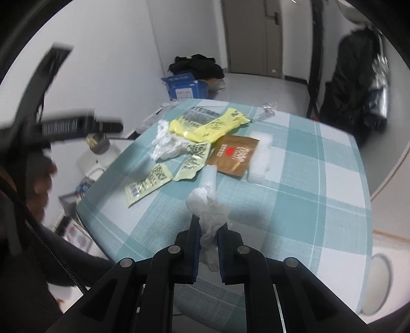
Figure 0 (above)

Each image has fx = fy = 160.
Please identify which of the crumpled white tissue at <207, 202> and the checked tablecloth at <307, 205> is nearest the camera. crumpled white tissue
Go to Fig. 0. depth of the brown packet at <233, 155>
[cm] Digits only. 20.3
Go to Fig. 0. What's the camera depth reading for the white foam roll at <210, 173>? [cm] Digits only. 19.3
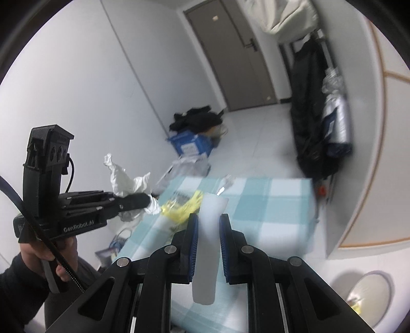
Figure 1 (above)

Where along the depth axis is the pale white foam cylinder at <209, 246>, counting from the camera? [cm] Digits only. 12.6
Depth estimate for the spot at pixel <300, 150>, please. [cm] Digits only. 42.9
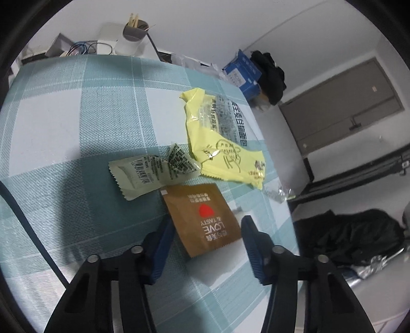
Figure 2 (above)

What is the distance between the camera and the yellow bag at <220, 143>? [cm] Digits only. 16.9
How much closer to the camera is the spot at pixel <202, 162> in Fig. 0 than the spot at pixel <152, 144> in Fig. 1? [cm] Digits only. 102.8
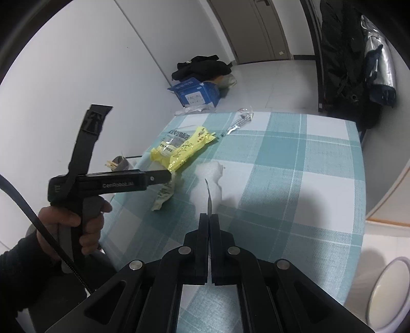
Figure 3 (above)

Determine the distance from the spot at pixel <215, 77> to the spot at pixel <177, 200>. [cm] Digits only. 120.1
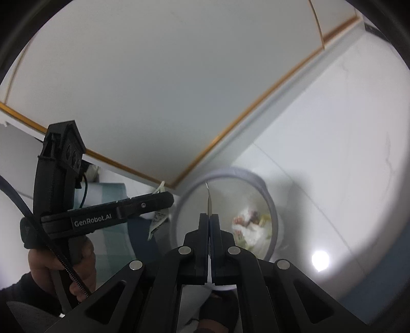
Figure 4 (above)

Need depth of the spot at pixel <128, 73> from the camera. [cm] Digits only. 20.1
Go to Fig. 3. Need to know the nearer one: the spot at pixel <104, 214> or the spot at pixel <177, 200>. spot at pixel <177, 200>
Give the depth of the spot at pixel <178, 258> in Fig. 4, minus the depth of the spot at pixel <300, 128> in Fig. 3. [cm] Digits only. -14.1
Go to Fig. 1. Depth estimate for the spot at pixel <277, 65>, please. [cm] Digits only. 160.2
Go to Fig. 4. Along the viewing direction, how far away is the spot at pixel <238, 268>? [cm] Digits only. 6.8
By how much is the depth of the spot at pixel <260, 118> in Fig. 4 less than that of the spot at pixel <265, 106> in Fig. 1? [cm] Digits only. 158.9
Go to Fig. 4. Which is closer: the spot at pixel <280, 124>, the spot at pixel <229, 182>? spot at pixel <229, 182>
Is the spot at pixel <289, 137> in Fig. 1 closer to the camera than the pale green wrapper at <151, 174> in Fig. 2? Nope
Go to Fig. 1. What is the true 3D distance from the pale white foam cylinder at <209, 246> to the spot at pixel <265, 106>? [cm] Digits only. 232.9
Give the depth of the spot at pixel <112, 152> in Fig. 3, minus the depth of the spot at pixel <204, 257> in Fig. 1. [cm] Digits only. 73.9
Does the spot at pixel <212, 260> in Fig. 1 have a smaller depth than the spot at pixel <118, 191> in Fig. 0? Yep
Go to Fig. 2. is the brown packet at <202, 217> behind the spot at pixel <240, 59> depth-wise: Nope
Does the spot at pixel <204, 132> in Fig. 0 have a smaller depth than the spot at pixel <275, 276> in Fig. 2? Nope
